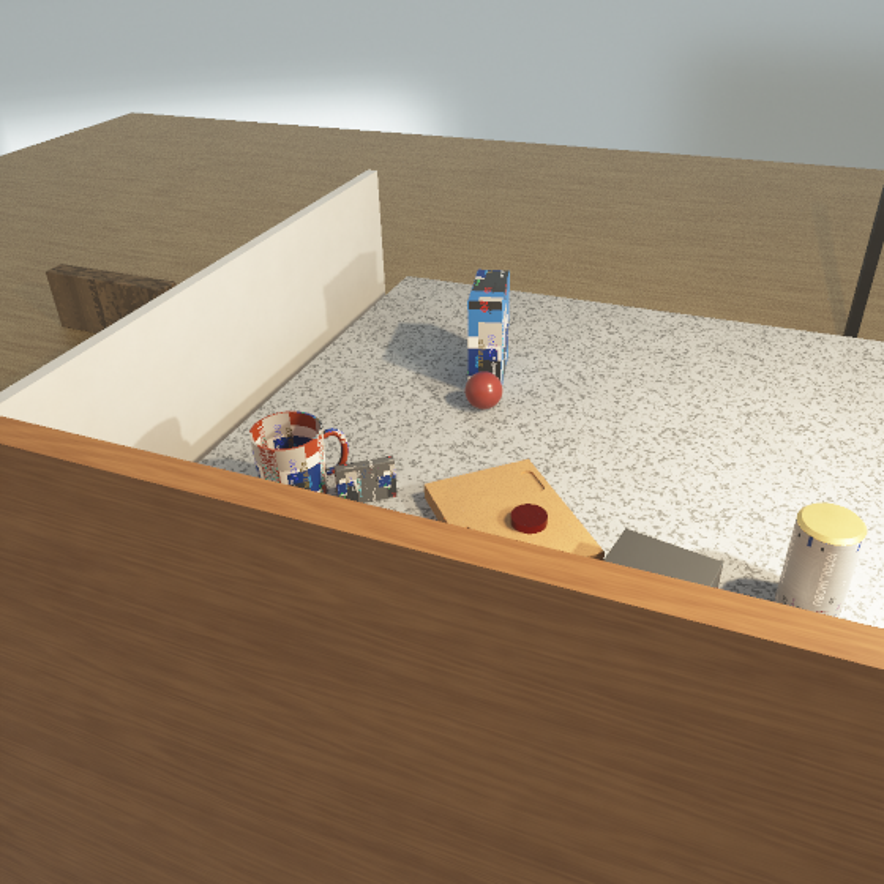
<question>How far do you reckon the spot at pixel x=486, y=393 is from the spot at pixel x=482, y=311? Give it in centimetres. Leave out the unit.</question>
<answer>12</answer>
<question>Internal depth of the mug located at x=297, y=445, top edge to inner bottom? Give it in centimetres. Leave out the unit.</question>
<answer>9</answer>
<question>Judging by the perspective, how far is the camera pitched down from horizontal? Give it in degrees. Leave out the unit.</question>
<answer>34</answer>
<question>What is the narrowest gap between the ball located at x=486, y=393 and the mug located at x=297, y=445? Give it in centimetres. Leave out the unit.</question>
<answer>23</answer>
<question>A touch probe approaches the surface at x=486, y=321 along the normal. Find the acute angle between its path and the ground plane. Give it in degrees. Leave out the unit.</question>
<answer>0</answer>
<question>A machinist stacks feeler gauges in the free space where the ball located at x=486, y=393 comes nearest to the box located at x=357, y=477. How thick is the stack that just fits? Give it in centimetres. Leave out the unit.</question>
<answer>22</answer>
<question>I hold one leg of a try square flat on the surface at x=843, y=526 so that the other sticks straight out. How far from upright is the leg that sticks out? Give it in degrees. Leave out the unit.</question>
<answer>0</answer>
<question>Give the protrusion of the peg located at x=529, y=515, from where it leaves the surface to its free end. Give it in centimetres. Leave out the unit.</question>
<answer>1</answer>
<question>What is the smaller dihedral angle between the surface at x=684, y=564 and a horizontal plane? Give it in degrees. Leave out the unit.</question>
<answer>0</answer>
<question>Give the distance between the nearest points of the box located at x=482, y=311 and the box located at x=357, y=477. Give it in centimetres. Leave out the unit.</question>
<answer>28</answer>
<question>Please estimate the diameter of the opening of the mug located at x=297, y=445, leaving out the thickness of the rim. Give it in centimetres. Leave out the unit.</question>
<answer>9</answer>
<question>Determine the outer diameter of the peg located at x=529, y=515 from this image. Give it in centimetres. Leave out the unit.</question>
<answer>4</answer>
